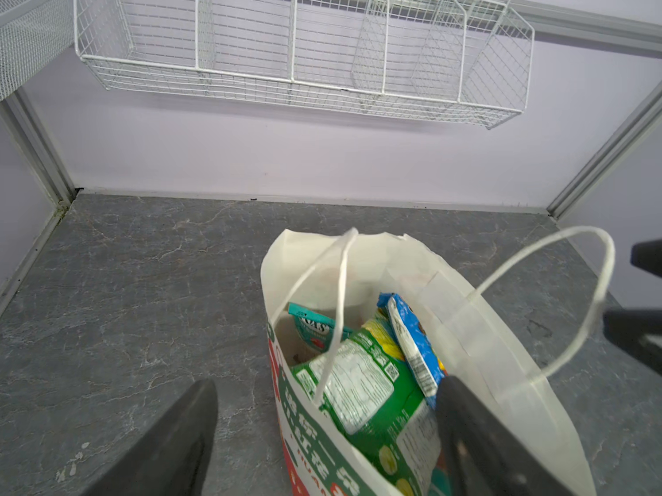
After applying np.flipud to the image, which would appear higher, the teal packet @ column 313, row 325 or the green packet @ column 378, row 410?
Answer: the green packet
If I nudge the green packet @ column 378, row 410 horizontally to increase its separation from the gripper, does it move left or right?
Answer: right
